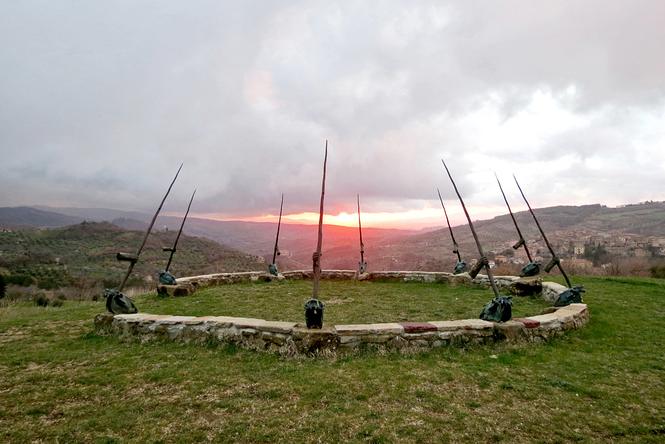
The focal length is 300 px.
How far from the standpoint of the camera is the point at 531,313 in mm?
8273

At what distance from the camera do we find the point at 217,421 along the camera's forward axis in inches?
133

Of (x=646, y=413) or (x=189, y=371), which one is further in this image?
(x=189, y=371)

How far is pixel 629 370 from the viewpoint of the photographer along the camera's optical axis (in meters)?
4.57

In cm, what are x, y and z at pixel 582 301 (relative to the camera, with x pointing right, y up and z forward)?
(792, -252, 940)

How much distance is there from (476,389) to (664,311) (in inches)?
321

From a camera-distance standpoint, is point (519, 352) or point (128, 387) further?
point (519, 352)

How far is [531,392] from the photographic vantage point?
395 cm

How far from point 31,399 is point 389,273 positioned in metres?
13.5

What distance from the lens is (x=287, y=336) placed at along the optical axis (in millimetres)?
5582

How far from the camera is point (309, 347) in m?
5.42

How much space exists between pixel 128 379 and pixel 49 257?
34912 mm

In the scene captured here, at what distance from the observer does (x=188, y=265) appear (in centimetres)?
3028

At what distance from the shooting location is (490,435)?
3.08m

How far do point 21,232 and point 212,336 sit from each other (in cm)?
4878

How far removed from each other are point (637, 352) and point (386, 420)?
5.24 m

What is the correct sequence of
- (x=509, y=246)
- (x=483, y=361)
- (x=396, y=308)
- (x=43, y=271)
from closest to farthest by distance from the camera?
(x=483, y=361) → (x=396, y=308) → (x=43, y=271) → (x=509, y=246)

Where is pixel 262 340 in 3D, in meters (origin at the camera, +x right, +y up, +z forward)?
(-1.35, -2.28, 5.74)

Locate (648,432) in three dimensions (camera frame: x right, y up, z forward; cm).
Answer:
(328, -218, 308)

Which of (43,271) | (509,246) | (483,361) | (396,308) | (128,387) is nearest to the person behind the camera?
(128,387)

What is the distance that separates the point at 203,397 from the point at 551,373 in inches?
201

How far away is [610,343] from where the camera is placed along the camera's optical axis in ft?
19.0

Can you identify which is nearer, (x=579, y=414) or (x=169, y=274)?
(x=579, y=414)
